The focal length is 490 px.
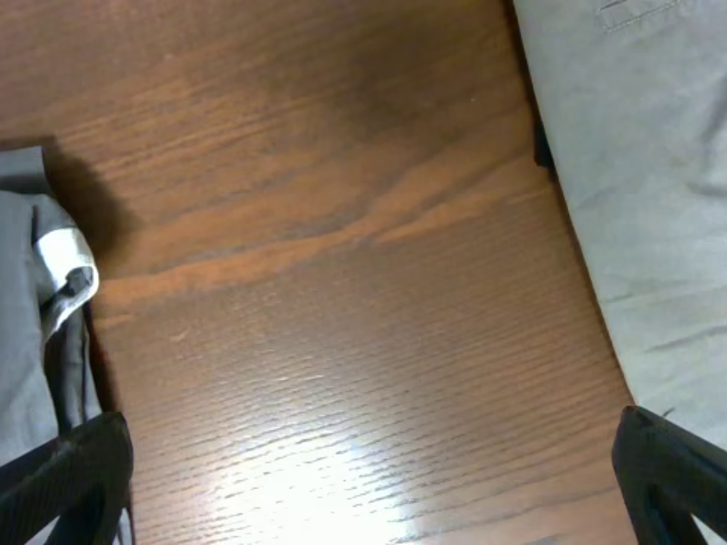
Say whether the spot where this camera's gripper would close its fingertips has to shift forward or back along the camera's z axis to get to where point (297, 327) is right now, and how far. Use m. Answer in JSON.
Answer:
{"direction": "forward", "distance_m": 0.175}

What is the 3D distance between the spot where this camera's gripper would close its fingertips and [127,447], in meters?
0.049

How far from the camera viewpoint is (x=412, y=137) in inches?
10.55

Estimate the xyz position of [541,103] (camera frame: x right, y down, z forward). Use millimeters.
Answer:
(89, -84, 244)

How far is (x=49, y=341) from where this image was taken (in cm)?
26.8

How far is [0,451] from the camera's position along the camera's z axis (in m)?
0.271

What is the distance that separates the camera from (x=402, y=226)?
268 mm

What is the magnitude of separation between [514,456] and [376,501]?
79 mm

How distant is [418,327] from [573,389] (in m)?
0.091

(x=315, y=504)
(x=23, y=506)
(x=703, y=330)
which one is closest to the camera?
(x=23, y=506)

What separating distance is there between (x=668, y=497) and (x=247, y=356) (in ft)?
0.738

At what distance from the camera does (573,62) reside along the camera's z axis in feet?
0.778

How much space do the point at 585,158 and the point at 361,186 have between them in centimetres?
11.4

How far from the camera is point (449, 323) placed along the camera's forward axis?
0.268 m

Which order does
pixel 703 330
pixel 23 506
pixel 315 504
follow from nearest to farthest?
pixel 23 506, pixel 703 330, pixel 315 504

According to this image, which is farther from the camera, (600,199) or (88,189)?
(88,189)

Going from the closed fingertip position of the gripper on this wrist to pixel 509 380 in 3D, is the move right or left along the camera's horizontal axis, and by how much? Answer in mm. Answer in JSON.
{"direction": "right", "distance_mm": 79}

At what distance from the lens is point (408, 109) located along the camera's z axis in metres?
0.268

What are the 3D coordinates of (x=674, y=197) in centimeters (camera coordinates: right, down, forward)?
(14.7, -3.6, 22.9)

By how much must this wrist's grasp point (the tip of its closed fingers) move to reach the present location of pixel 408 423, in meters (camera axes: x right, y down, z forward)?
(0.024, 0.048, 0.174)

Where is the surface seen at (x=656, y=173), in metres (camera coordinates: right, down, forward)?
(0.139, -0.047, 0.230)

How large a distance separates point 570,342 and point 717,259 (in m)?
0.080

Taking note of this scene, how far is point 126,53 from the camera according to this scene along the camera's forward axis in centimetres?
27.1

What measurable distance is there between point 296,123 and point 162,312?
127 mm

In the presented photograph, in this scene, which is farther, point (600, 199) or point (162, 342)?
point (162, 342)

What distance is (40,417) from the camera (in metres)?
0.266

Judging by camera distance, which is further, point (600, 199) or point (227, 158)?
point (227, 158)
